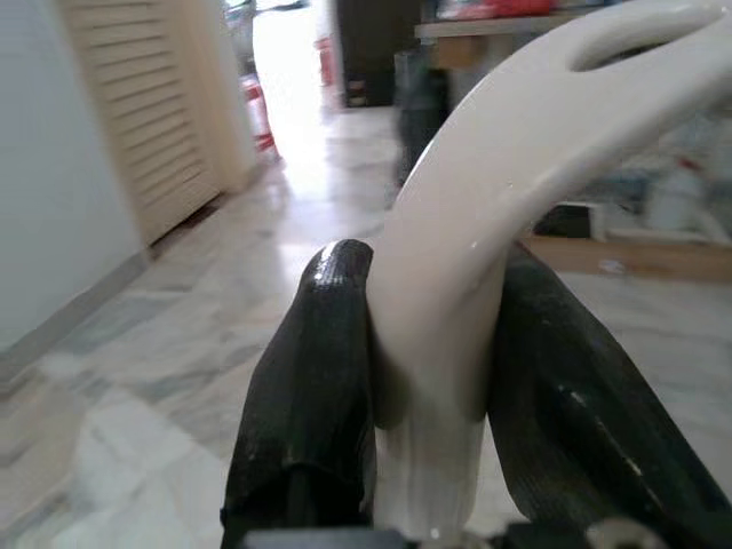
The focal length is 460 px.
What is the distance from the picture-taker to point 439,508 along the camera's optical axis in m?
0.093

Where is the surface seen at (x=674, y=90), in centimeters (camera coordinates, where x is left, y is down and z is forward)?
(-5.8, -3.3, 8.8)

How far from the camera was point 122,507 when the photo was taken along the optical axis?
34.56 inches

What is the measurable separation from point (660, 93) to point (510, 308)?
5.7 cm

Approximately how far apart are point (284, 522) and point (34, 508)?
43.24 inches

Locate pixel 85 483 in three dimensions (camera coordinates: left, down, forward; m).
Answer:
(0.563, 0.432, 0.924)

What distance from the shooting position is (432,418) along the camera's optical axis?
0.073 m

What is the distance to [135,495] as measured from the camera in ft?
2.930

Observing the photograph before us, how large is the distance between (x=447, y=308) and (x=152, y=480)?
1.048m

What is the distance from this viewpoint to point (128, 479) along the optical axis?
0.923 meters

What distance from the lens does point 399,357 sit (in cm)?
6.7

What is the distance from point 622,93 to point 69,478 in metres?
1.163

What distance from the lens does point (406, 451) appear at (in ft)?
0.254

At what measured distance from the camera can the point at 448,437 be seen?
7.7 cm

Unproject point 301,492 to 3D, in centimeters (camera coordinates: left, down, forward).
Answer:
(1.3, 4.3, 8.8)

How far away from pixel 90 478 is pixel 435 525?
1080 mm

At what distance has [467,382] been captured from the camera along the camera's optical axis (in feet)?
0.225
